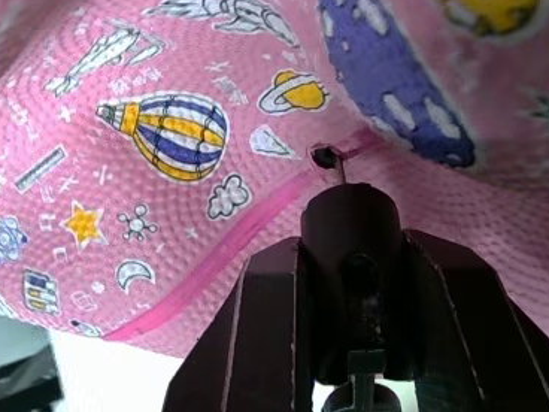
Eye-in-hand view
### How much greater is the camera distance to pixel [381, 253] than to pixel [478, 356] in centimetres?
2.3 centimeters.

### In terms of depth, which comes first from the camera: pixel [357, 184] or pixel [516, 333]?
Pixel [516, 333].

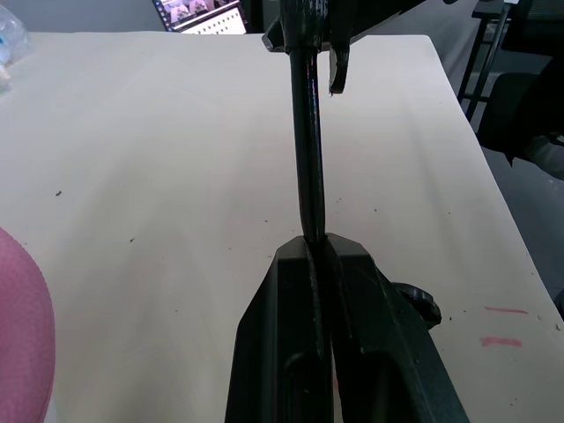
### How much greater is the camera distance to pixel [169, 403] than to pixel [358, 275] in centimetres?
8.9 centimeters.

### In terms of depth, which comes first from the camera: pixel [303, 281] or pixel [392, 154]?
Pixel [303, 281].

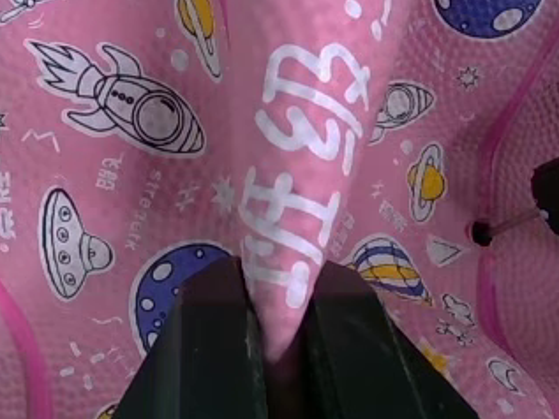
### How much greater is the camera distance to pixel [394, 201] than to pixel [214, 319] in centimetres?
8.7 centimeters.

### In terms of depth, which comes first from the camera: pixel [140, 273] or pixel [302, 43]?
Pixel [302, 43].

